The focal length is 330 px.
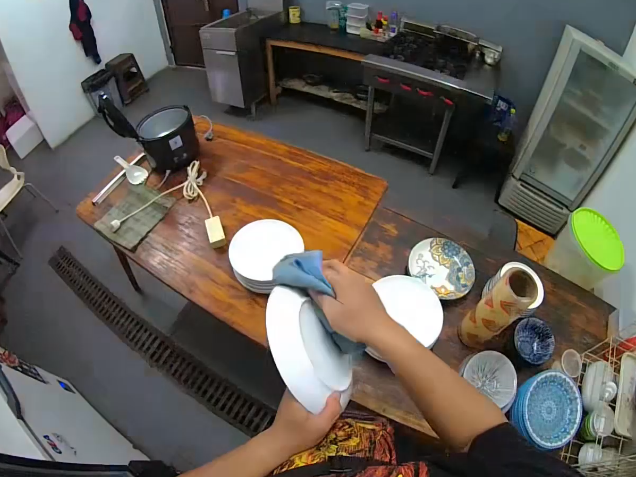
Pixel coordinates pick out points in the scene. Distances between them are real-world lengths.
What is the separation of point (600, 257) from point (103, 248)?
108.78 inches

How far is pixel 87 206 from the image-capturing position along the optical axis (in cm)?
123.6

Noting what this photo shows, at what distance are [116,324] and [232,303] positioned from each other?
1.283m

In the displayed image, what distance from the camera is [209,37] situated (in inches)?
83.25

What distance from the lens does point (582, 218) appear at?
0.995 m

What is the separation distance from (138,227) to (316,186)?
2.370 ft

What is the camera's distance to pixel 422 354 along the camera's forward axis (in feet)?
1.329

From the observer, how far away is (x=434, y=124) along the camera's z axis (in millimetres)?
2175

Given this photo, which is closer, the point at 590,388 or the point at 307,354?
the point at 307,354

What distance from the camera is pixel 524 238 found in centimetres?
124.1

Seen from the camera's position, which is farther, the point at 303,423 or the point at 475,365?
the point at 475,365

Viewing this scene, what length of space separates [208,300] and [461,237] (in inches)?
36.61

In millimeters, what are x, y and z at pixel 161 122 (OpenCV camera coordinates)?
(-676, -508, 1243)

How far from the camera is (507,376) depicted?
0.752m

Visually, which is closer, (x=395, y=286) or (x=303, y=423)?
(x=303, y=423)

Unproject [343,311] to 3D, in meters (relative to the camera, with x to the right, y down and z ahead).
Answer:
(0.035, 0.100, 0.444)

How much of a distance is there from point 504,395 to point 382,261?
578mm

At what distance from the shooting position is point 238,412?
4.681 feet

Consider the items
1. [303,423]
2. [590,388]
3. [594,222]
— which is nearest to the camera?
[303,423]

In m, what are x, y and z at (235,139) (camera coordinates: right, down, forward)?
(-0.396, -0.479, 1.492)

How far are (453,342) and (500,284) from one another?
294mm

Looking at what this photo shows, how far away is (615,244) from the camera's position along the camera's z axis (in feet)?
2.980

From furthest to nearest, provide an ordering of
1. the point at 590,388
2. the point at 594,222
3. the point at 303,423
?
the point at 594,222 > the point at 590,388 > the point at 303,423
